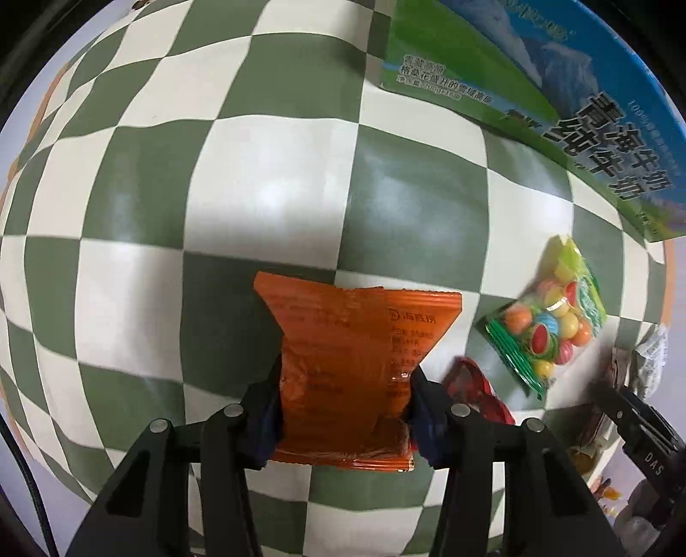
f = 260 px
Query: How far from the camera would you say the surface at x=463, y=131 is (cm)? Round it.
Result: 13
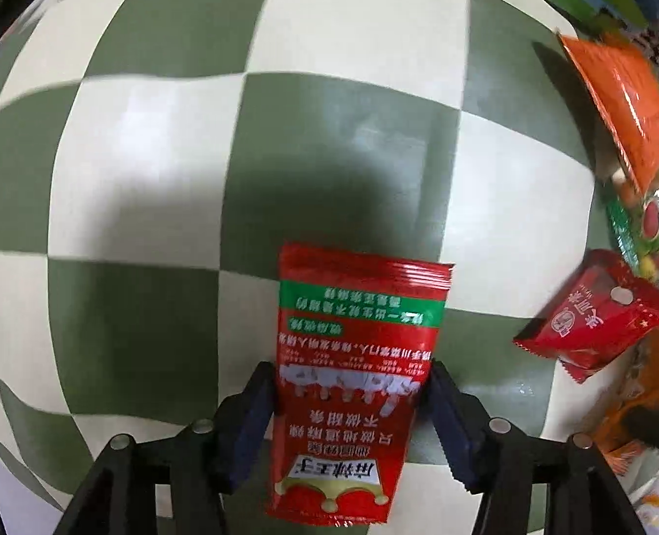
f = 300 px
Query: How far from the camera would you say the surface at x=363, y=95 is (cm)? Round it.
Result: 10
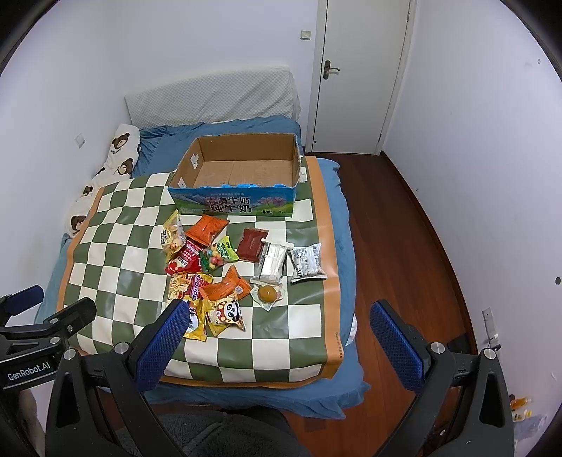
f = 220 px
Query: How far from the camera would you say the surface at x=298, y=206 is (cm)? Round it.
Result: 56
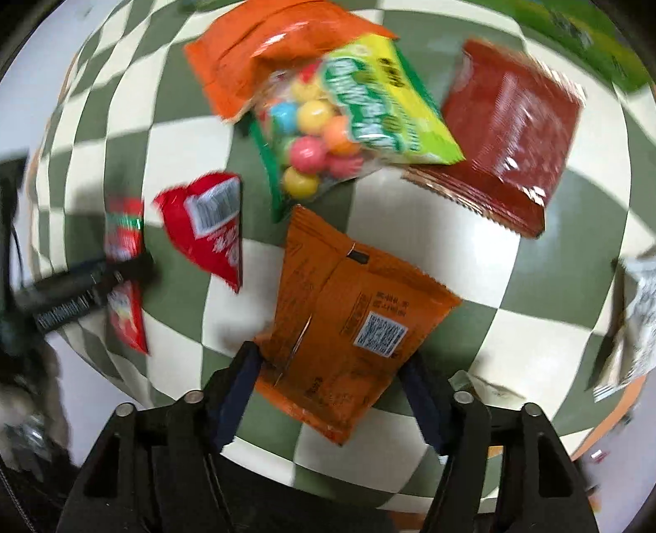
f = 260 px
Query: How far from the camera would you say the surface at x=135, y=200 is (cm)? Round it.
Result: 17
